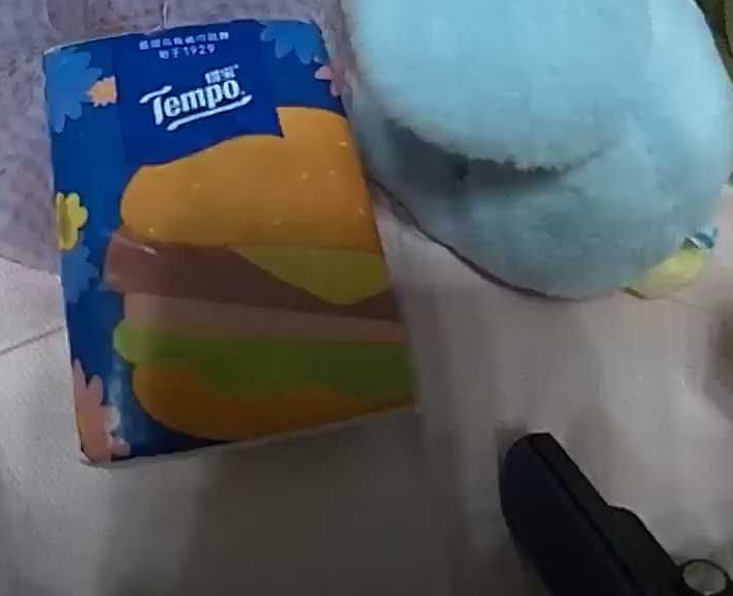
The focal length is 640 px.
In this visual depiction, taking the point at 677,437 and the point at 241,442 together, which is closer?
the point at 241,442

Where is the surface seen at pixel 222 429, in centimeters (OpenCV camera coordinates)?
(-2.0, 1.9, 8.6)

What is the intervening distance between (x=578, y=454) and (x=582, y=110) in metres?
0.06

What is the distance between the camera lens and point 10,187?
4.25 inches

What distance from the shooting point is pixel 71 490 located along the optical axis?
9.5 cm

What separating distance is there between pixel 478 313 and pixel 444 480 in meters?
0.04

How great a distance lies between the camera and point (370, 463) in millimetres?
109

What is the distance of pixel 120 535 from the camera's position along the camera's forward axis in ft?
0.30

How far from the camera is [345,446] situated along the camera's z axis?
0.11 meters

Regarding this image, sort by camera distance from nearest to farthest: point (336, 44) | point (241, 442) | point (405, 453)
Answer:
point (241, 442) < point (405, 453) < point (336, 44)

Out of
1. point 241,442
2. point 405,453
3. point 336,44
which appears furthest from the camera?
point 336,44

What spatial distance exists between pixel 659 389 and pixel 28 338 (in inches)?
5.11

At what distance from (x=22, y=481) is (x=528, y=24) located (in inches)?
4.33

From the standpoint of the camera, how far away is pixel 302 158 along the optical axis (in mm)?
99

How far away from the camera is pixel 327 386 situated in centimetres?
9.2

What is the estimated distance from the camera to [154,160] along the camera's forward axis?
3.62 inches

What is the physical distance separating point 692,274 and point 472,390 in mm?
61

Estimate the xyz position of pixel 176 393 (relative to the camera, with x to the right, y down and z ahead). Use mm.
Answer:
(-26, 13, 85)

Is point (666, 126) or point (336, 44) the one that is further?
point (336, 44)

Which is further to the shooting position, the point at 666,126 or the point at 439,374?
the point at 439,374

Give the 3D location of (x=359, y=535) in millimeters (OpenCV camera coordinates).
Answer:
(0, 39, 101)

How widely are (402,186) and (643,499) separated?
3.11 inches

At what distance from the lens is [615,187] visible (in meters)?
0.10
